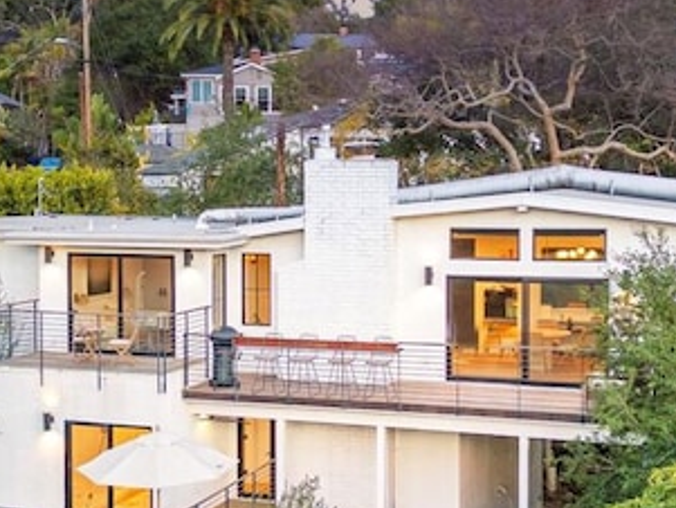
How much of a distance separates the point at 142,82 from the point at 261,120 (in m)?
38.4

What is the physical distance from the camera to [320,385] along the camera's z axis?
1668cm

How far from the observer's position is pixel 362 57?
3659 centimetres

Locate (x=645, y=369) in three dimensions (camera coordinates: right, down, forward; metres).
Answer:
(3.92, 1.48, 13.66)

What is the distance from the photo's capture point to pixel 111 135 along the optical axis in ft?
137

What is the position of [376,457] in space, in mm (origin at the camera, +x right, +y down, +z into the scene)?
(584, 3125, 16363)

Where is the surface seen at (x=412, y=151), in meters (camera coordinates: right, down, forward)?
(2.38, -3.29, 34.41)

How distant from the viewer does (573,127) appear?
32.6 metres

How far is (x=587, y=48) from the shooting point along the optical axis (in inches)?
1246

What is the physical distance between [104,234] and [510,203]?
667 centimetres

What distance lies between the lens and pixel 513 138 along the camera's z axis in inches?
1334

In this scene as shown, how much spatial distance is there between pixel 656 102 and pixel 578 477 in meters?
19.7

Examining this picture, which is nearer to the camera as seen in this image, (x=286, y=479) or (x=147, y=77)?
(x=286, y=479)

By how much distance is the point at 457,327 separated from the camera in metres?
17.3

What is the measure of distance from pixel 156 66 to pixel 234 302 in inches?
2120

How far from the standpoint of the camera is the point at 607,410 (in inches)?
528

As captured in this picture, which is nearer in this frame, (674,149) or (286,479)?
(286,479)

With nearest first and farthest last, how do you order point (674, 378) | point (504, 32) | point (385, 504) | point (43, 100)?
1. point (674, 378)
2. point (385, 504)
3. point (504, 32)
4. point (43, 100)

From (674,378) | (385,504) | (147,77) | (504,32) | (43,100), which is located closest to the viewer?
(674,378)

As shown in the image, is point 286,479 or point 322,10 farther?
point 322,10

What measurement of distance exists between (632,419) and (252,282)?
752 cm

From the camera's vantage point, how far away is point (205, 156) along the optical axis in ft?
107

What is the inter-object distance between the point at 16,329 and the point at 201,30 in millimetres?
28834
